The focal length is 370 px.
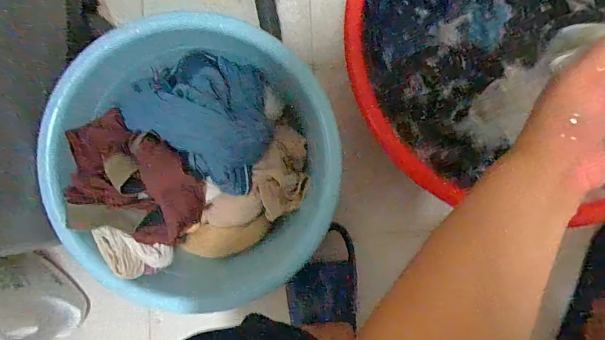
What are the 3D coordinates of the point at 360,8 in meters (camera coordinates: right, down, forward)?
(0.076, -0.213, 0.489)

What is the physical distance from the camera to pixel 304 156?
0.562 m

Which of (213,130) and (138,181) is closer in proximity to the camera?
(138,181)

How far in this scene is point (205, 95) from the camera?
0.478 metres

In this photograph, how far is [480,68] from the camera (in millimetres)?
499

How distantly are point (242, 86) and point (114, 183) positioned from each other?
0.669 ft

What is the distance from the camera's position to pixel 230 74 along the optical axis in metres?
0.494

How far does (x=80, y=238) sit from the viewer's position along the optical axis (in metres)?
0.492

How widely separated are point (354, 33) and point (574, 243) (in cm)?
51.9

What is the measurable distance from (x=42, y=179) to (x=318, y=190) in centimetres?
36.7

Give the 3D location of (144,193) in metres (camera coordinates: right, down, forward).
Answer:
(-0.192, 0.029, 0.449)

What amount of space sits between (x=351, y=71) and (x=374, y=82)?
0.112 feet

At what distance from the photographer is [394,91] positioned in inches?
19.44

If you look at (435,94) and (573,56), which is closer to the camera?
(573,56)

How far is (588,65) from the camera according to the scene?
264 mm

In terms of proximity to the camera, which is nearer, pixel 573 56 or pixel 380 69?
pixel 573 56

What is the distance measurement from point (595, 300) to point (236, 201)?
0.595 meters

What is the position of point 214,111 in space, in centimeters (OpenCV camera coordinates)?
(-11.4, -7.6, 48.1)

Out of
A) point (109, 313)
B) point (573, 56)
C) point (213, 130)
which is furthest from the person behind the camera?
point (109, 313)

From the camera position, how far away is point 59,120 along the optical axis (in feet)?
1.564

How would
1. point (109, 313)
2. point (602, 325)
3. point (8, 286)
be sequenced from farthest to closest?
point (109, 313)
point (602, 325)
point (8, 286)

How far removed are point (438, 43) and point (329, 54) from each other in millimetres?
207

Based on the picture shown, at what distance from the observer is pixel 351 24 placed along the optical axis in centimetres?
48.8
